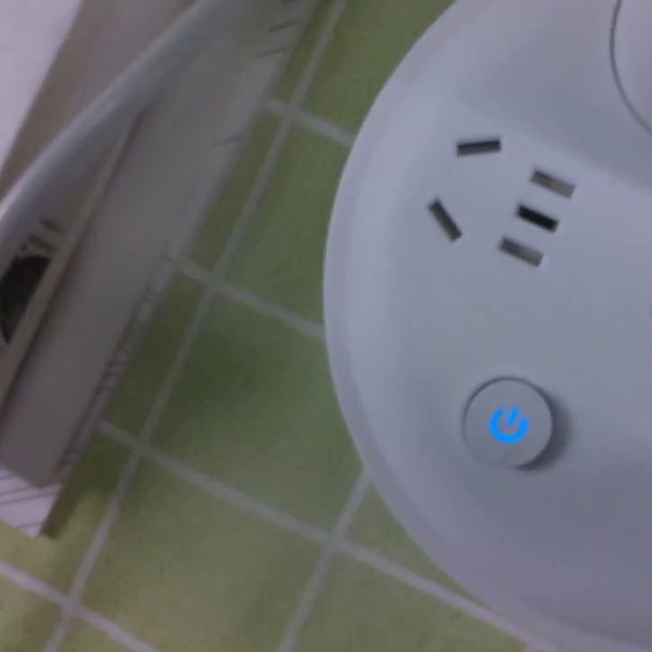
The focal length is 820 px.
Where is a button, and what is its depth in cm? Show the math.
Location: (506, 410)
Edge pixels: (508, 378), (508, 466)
Size in the image = 466 − 378 = 88 px
Physical size ≈ 1.6 cm
Distance = focal length × physical size / size in the image = 820 × 1.6 / 88 = 14.9 cm
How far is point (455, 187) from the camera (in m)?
0.148
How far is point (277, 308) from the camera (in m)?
0.180
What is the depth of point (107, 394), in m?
0.181
